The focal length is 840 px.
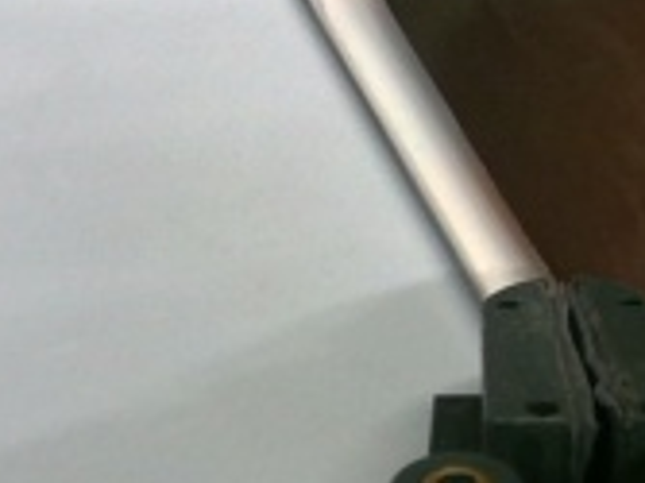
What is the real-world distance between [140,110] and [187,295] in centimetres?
3.0

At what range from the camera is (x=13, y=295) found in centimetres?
11.4

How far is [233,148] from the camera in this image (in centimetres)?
12.9

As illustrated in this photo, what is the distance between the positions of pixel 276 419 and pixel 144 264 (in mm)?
27

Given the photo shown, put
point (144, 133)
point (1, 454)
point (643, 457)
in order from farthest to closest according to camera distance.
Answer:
1. point (144, 133)
2. point (1, 454)
3. point (643, 457)

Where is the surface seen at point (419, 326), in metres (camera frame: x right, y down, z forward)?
(0.014, 0.012, 0.120)

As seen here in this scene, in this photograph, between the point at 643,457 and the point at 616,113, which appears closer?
the point at 643,457

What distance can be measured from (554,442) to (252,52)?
87 mm

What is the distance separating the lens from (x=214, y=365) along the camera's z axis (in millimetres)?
113

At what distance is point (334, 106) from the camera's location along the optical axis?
5.33 inches

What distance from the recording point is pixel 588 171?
0.403 ft

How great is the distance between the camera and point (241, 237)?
12.2 cm

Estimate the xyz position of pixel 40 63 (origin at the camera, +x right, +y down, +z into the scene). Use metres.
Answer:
(-0.039, -0.025, 0.130)

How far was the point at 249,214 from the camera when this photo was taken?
12.4 centimetres

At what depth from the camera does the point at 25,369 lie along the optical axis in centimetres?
11.0

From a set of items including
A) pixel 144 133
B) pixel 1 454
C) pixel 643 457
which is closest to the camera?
pixel 643 457

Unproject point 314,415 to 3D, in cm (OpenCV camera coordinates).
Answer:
(-0.1, 2.3, 11.2)

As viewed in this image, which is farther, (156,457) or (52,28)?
(52,28)

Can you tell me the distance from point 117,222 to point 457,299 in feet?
0.156

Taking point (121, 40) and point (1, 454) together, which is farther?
point (121, 40)

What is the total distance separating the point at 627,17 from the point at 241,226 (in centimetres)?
8.5

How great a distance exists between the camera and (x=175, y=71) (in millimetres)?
134

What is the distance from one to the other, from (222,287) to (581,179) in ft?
0.177
